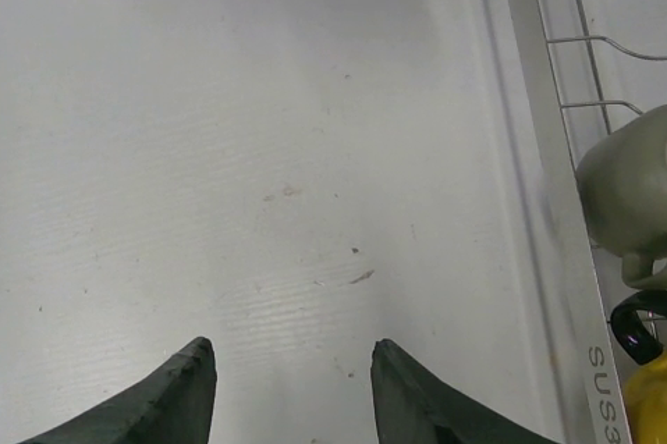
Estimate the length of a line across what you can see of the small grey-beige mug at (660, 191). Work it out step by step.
Real size: about 7.8 cm
Opposite edges: (660, 107), (660, 288)
Size in pixels = 288 - 107 = 181 px
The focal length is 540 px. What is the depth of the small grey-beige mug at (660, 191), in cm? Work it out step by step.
Depth = focal length * real size / size in pixels = 540 * 7.8 / 181 = 23.3 cm
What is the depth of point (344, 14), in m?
0.342
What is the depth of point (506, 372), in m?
0.308
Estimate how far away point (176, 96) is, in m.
0.337
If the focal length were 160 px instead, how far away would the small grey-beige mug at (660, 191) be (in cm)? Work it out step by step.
Depth = focal length * real size / size in pixels = 160 * 7.8 / 181 = 6.9 cm
